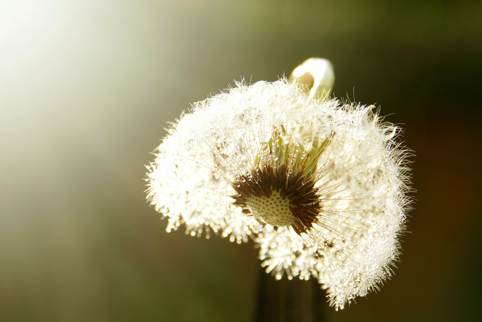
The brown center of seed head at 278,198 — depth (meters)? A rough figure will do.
It's roughly 0.04 meters from the lens.
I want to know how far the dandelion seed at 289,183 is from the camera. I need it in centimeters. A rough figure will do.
Depth: 4 centimeters.
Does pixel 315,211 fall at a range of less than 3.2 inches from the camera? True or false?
true
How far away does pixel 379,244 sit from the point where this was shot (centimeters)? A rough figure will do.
It's 5 centimeters away.
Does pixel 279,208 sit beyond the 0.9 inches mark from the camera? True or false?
true
